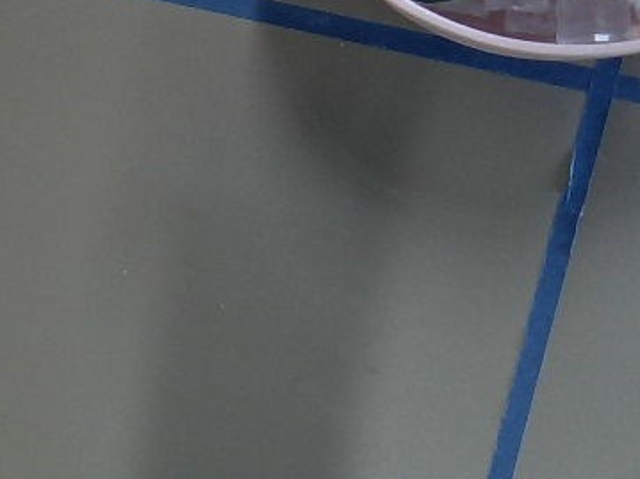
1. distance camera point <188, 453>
~36.2 cm
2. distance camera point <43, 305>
~37.1 cm
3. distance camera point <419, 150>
~35.0 cm
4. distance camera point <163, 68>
~36.4 cm
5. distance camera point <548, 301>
~34.3 cm
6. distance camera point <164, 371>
~36.3 cm
